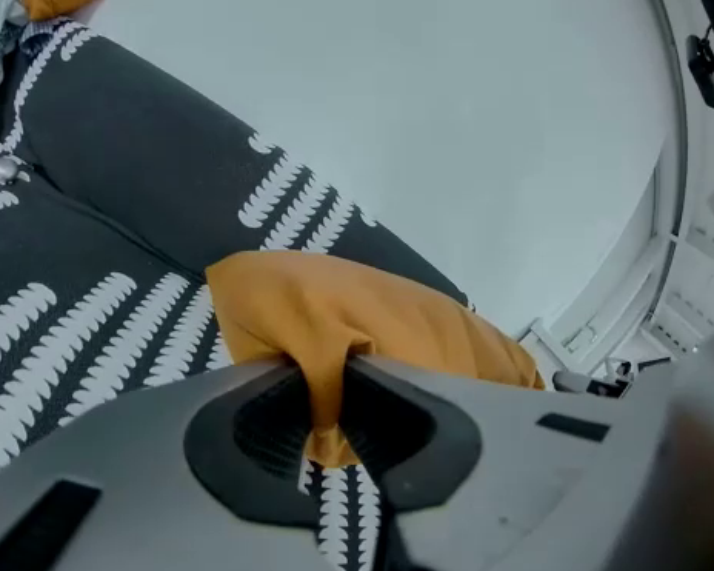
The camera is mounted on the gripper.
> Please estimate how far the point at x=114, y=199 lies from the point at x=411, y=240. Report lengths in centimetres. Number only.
65.5
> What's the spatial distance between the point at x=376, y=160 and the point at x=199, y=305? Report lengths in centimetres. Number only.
45.5
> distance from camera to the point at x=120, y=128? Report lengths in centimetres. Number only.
21.0
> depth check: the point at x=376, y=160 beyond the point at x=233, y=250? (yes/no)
yes
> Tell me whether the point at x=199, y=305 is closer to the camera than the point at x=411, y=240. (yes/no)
yes
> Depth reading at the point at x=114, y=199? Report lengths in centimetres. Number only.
25.4
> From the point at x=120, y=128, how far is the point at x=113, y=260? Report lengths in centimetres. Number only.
23.4
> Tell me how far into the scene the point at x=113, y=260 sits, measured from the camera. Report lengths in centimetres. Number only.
25.0
